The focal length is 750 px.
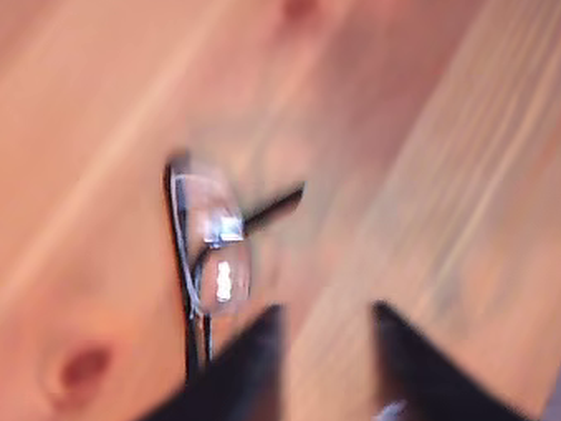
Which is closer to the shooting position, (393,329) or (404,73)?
(393,329)

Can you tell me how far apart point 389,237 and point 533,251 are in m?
0.06

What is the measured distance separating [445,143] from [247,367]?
196 millimetres

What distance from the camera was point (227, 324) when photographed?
259 millimetres

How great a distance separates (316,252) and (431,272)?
42 millimetres

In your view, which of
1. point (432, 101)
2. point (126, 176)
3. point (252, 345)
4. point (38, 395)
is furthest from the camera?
point (432, 101)

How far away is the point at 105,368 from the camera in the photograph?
0.25 meters

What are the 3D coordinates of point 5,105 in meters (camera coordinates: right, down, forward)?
(-0.098, -0.038, 0.269)

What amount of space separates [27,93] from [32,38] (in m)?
0.02

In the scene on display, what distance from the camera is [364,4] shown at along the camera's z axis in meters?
0.30

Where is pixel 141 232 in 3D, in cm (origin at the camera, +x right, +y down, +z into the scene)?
(-4.8, 0.8, 26.3)

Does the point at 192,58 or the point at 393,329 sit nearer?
the point at 393,329

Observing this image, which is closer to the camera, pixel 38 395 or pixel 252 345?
pixel 252 345

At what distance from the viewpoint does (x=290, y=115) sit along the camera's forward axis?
0.920 ft

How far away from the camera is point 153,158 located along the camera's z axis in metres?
0.27

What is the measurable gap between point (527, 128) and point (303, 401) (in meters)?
0.14

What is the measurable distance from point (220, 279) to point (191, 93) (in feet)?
0.23

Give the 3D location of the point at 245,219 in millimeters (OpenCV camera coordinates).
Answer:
(-12, 3, 268)

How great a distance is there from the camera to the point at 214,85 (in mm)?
280

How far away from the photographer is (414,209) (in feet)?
0.91

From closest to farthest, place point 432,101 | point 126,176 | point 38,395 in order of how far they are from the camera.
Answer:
point 38,395
point 126,176
point 432,101

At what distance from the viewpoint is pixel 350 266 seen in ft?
0.88

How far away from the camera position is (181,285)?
0.26m
